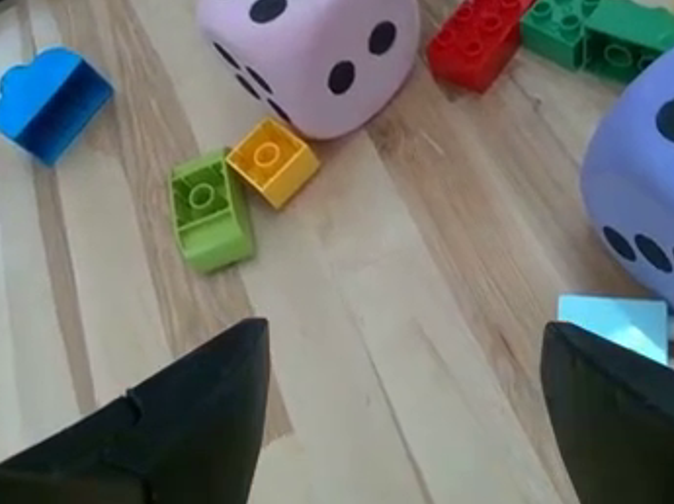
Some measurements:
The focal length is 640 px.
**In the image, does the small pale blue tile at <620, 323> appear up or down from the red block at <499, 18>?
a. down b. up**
a.

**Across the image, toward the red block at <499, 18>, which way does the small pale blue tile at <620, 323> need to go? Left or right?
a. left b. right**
a.

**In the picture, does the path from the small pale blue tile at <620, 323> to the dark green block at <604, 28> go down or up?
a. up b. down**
a.

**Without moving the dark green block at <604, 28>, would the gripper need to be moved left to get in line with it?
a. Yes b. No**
b.

